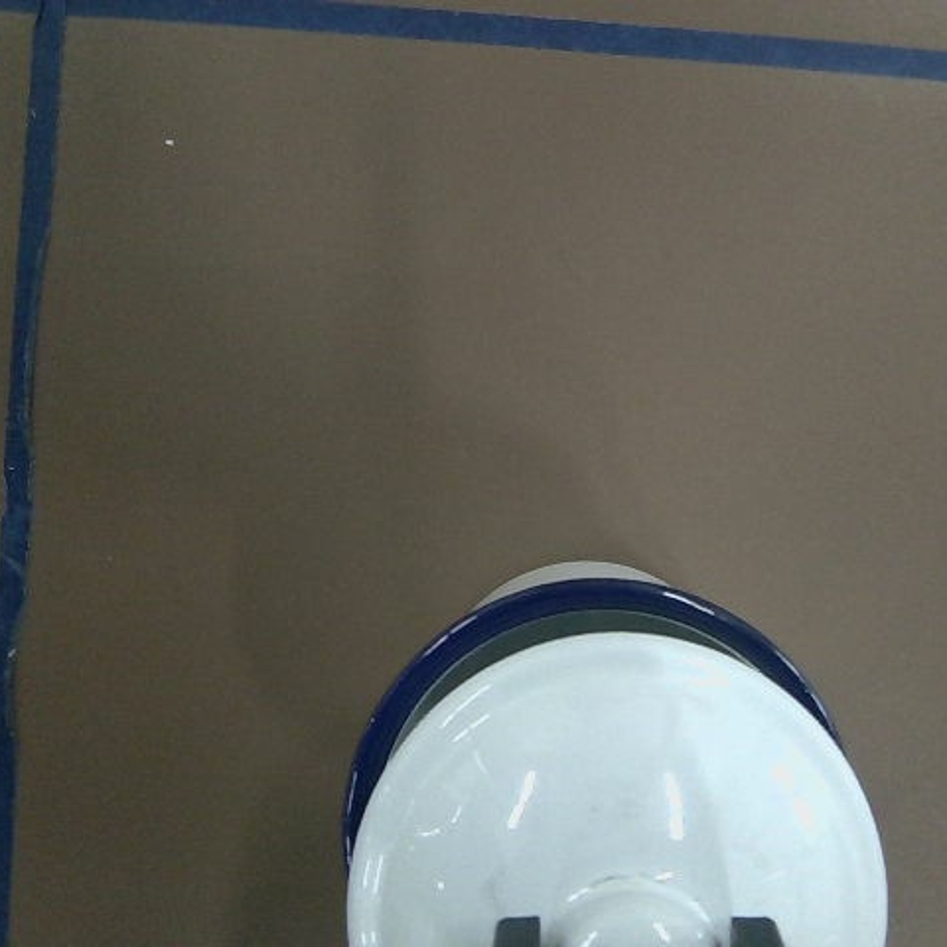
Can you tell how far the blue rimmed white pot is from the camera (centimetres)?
15.7 centimetres

